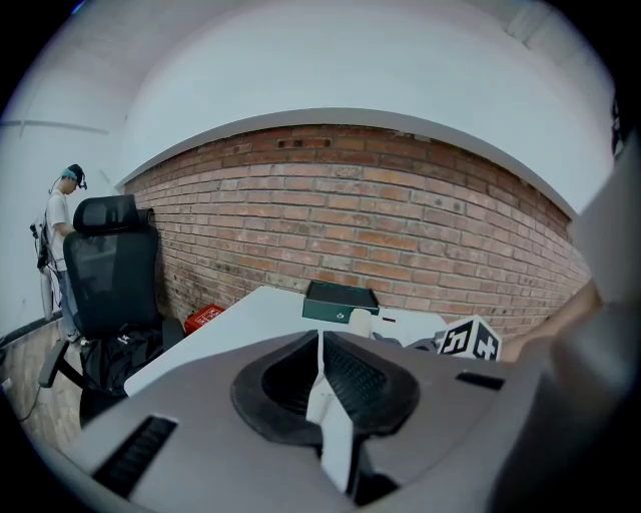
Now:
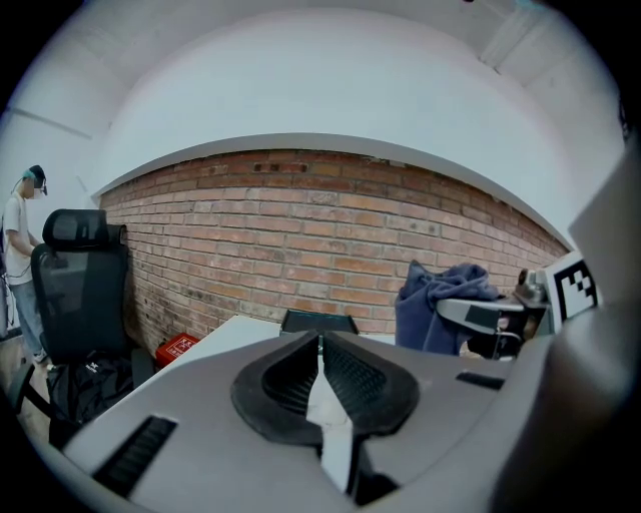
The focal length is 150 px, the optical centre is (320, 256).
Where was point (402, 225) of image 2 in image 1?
[426, 201]
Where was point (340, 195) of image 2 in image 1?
[364, 169]
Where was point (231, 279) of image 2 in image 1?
[258, 251]
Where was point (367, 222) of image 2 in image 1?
[391, 197]
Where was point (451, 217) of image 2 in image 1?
[476, 196]
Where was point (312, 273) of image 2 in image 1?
[336, 245]
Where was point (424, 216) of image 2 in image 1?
[449, 193]
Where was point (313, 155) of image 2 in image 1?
[337, 130]
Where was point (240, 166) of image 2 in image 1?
[264, 144]
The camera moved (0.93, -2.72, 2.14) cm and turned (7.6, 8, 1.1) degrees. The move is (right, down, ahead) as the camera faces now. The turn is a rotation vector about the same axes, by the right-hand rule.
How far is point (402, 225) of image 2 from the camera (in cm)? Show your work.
In image 1: (426, 201)
Lens distortion: too large to triangulate
Estimated depth ~ 53.3 cm
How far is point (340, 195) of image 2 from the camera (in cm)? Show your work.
In image 1: (364, 169)
Lens distortion: too large to triangulate
Estimated depth ~ 54.0 cm
